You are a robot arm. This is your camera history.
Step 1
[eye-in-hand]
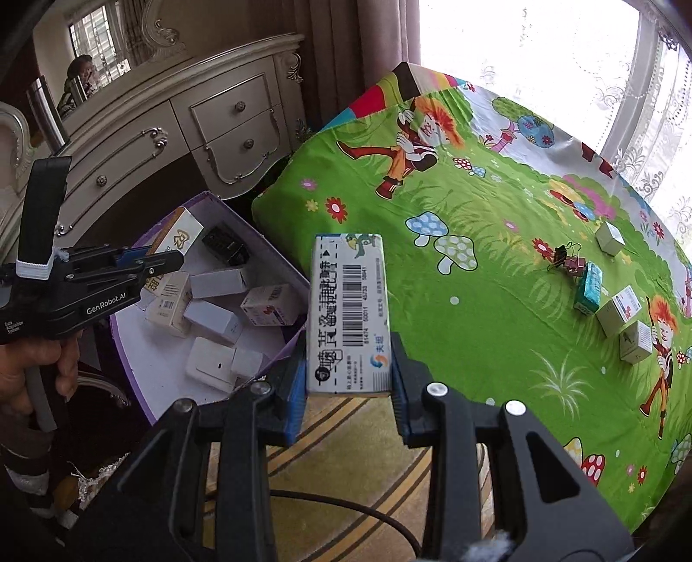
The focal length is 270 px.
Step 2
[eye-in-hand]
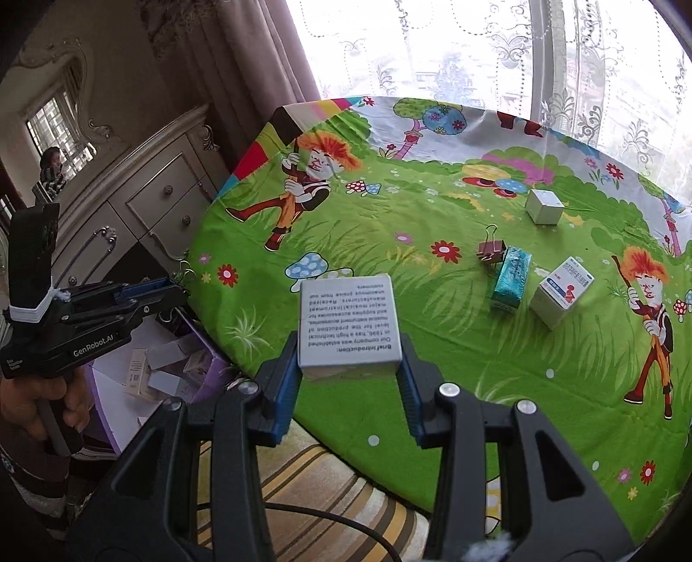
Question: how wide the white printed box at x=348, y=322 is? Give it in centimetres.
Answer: 4.0

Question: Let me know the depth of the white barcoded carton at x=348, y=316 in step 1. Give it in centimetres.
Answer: 10.6

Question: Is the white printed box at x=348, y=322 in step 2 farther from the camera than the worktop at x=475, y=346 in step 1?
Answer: no

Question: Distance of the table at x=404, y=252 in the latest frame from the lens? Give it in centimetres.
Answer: 32.1

